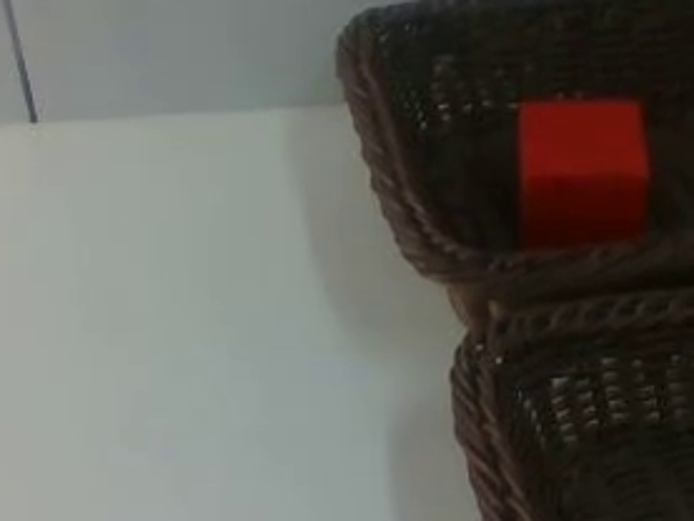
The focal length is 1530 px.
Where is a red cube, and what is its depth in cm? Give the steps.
Location: (582, 149)
Edge pixels: (519, 174), (647, 174)
Size in the image = 647 - 519 = 128 px
Actual size ≈ 5.0 cm
Distance = focal length × actual size / size in the image = 1530 × 5.0 / 128 = 59.8 cm
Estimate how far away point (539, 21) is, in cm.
69.7
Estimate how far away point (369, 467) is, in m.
0.58
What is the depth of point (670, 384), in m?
0.56
